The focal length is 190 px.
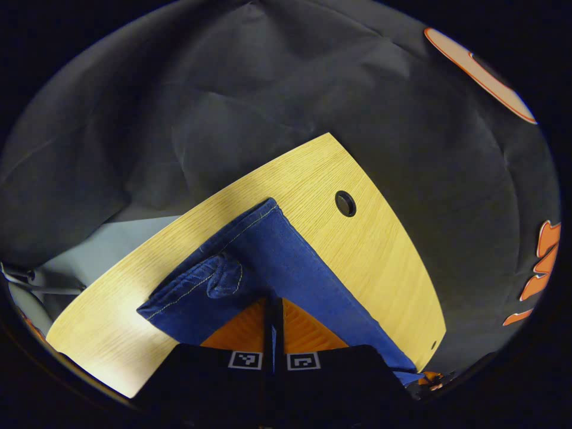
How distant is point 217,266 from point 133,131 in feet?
1.807

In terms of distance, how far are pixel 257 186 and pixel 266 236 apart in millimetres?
88

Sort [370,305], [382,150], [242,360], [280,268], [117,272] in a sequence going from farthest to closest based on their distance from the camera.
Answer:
[382,150] > [370,305] > [280,268] > [117,272] > [242,360]

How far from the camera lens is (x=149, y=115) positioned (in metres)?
0.374

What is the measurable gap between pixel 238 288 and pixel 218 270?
32 millimetres

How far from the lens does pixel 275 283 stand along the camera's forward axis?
22.3cm

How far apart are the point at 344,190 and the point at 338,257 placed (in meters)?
0.165

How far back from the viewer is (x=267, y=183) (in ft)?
0.947

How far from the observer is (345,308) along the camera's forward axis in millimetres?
272

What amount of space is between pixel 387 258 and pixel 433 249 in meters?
0.223

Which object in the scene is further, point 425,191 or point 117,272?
point 425,191

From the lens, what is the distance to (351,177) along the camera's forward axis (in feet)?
1.406

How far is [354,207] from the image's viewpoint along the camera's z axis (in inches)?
15.35

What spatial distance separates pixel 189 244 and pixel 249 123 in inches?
17.48

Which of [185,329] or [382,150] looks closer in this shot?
[185,329]

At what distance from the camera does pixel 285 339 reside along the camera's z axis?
0.080m

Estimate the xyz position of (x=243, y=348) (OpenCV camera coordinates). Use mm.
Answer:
(-19, 74, 69)

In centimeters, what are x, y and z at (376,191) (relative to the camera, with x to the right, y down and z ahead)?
(24.7, -7.1, 47.4)

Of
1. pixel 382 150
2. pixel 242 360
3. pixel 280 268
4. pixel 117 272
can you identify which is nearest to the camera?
pixel 242 360

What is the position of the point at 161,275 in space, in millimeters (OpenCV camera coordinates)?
(-130, 73, 161)

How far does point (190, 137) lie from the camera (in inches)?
19.94

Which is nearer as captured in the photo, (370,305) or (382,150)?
(370,305)

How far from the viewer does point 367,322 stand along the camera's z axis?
28.6 centimetres
